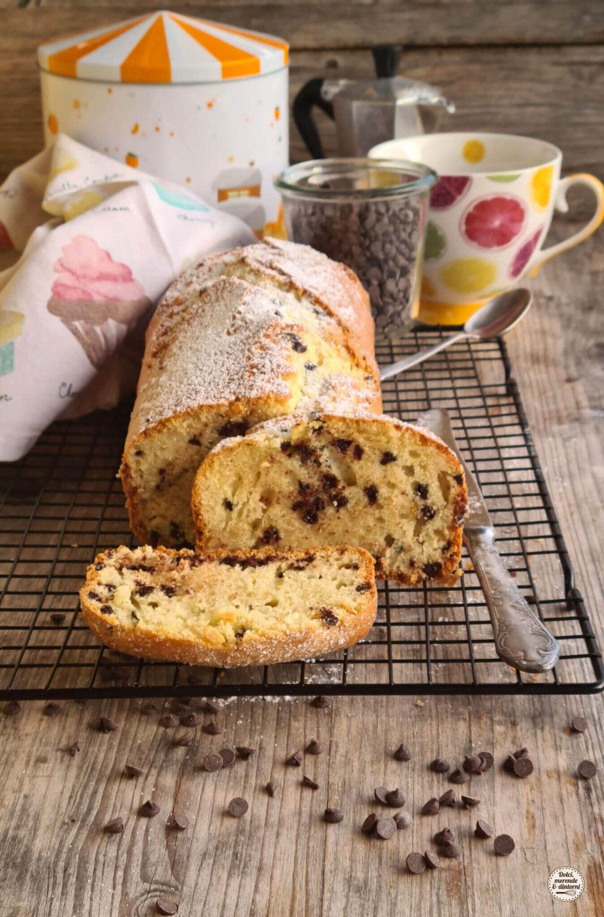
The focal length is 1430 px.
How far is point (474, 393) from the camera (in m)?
0.79
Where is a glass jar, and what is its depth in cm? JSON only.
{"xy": [364, 225], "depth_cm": 79.2}
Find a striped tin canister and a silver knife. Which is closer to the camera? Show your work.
Striped tin canister: at (179, 106), depth ≈ 80.3 cm
Silver knife: at (494, 575), depth ≈ 61.0 cm
Depths: 61.0 < 80.3
Closer to the camera: silver knife
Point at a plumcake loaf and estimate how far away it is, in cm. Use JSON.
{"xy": [239, 369], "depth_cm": 65.7}
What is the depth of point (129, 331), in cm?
74.3
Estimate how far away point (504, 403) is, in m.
0.77
